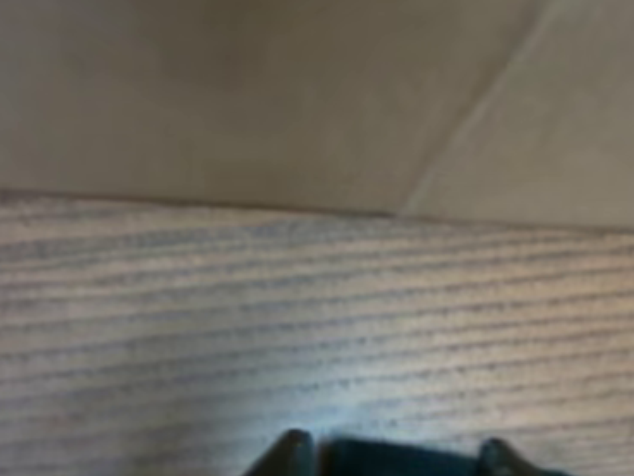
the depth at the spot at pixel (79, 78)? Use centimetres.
Looks like 13.5cm.

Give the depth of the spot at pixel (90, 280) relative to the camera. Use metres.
0.186m or so.

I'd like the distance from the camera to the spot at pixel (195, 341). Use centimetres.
The depth is 18.2cm.

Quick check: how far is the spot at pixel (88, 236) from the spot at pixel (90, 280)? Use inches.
Around 0.6in, point to point.

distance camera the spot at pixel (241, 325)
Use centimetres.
18.6cm from the camera.

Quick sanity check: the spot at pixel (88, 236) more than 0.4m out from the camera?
no

